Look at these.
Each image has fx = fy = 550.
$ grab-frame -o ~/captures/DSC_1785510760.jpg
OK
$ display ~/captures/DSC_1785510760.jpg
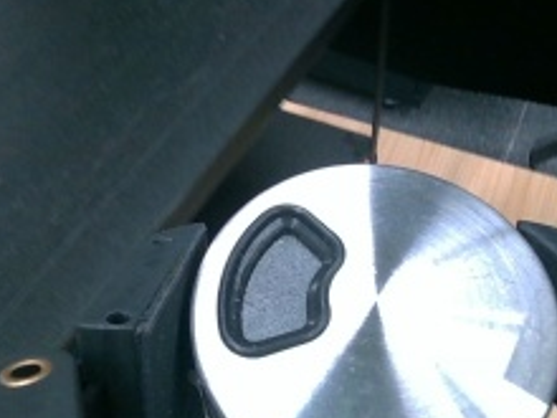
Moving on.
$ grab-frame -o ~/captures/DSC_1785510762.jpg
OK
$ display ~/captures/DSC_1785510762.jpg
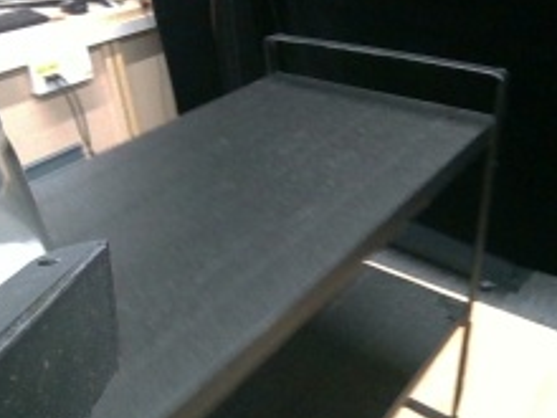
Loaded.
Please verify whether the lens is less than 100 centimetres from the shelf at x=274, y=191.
Yes

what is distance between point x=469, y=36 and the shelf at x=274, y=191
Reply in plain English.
Point x=469, y=36 and the shelf at x=274, y=191 are 100.7 centimetres apart.

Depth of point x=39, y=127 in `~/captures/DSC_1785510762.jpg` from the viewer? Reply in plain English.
The distance between the camera and point x=39, y=127 in `~/captures/DSC_1785510762.jpg` comes out to 163.2 centimetres.

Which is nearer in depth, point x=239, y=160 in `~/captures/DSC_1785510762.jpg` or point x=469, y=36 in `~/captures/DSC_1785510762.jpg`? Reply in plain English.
Of the two, point x=239, y=160 in `~/captures/DSC_1785510762.jpg` and point x=469, y=36 in `~/captures/DSC_1785510762.jpg`, the one nearest the camera is point x=239, y=160 in `~/captures/DSC_1785510762.jpg`.

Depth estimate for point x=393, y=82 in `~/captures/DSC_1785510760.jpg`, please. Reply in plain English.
Point x=393, y=82 in `~/captures/DSC_1785510760.jpg` lies at roughly 175.3 centimetres from the camera.

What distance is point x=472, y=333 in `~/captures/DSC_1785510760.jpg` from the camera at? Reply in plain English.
The depth of point x=472, y=333 in `~/captures/DSC_1785510760.jpg` is 7.7 centimetres.

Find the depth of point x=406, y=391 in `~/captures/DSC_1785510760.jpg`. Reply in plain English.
Point x=406, y=391 in `~/captures/DSC_1785510760.jpg` is at a depth of 7.2 centimetres.

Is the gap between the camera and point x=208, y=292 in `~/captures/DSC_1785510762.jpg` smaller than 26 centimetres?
No

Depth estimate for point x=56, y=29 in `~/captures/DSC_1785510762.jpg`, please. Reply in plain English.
The image puts point x=56, y=29 in `~/captures/DSC_1785510762.jpg` at a depth of 155.7 centimetres.

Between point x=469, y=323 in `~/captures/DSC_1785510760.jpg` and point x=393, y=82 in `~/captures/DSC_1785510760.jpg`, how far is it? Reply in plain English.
The segment joining point x=393, y=82 in `~/captures/DSC_1785510760.jpg` and point x=469, y=323 in `~/captures/DSC_1785510760.jpg` has a length of 176.0 centimetres.

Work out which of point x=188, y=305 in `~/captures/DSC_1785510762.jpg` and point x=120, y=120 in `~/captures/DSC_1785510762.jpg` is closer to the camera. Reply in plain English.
Between point x=188, y=305 in `~/captures/DSC_1785510762.jpg` and point x=120, y=120 in `~/captures/DSC_1785510762.jpg`, the lens is nearest to point x=188, y=305 in `~/captures/DSC_1785510762.jpg`.

